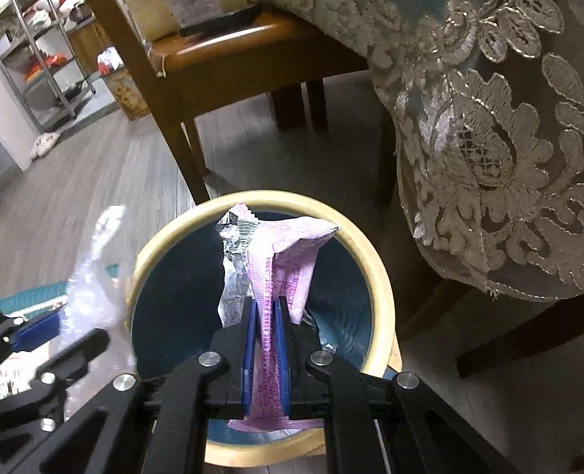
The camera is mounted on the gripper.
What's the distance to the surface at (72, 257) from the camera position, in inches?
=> Around 24.7 in
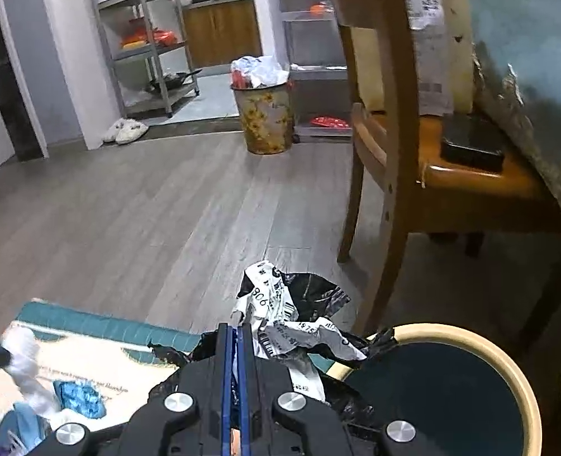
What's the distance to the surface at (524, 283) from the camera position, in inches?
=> Around 28.6 in
